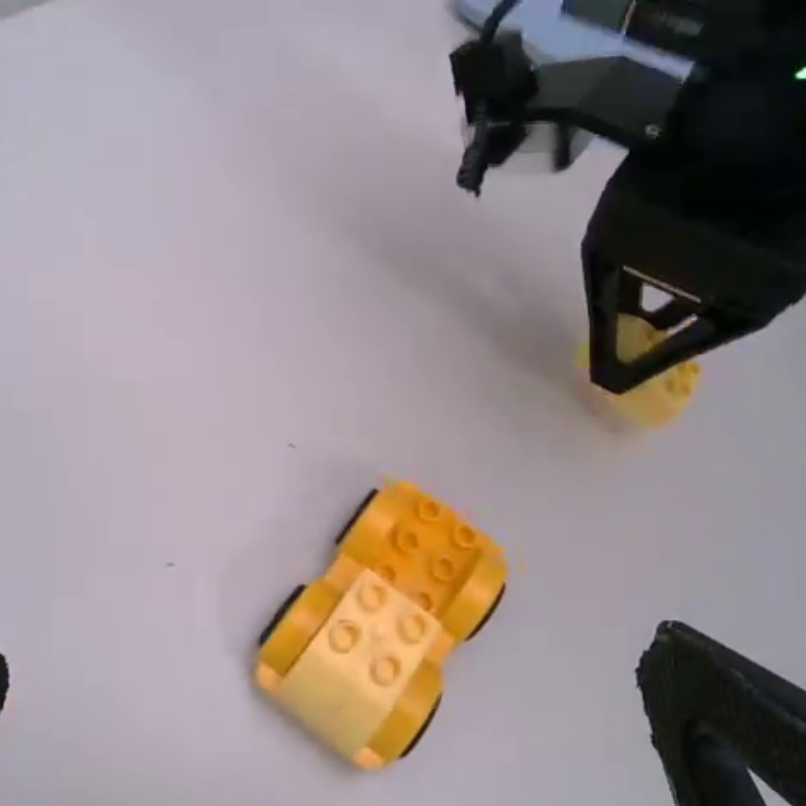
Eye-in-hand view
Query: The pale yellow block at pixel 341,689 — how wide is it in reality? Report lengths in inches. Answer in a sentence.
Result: Width-wise, the pale yellow block at pixel 341,689 comes in at 1.2 inches.
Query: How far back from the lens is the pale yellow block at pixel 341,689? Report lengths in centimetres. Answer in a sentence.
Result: The pale yellow block at pixel 341,689 lies at roughly 20.6 centimetres from the camera.
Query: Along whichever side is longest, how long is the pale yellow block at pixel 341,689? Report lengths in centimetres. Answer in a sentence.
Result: In real life, the pale yellow block at pixel 341,689 is about 5.1 centimetres long.
